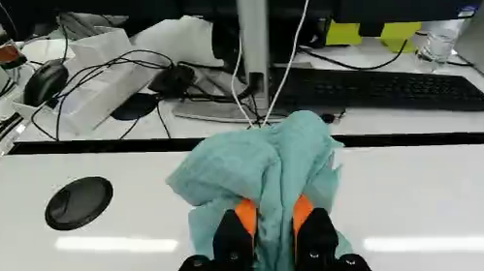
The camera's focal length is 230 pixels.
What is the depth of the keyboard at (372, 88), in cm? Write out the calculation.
Real span ≈ 40.2 cm
Endpoints: (283, 88), (478, 90)
Span in pixels = √((478 - 283)² + (90 - 88)²) = 195 px
Depth = focal length × real span / span in pixels = 230 × 40.2 / 195 = 47.4 cm
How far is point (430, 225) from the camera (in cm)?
31.2
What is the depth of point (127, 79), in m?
0.46
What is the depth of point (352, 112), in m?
0.46
